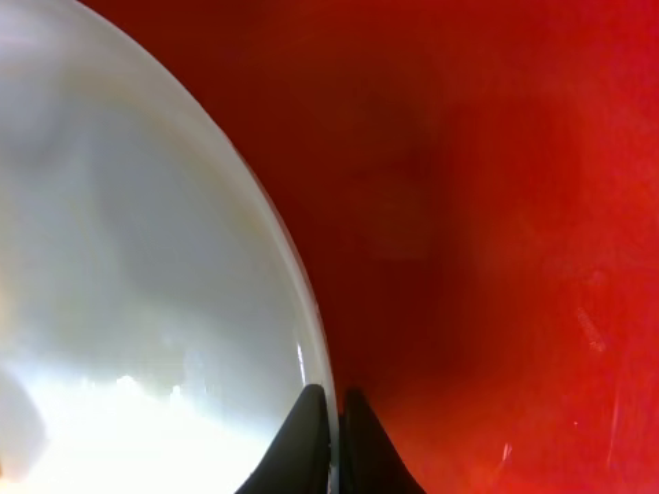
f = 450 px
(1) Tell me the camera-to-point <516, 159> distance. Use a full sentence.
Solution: From where the picture was taken, point <516, 159> is about 8.5 cm away.
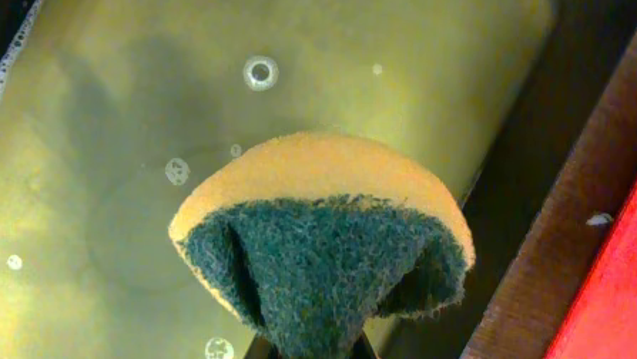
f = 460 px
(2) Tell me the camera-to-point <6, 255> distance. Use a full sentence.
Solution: From where the picture was taken, point <6, 255> is about 16.9 cm away.
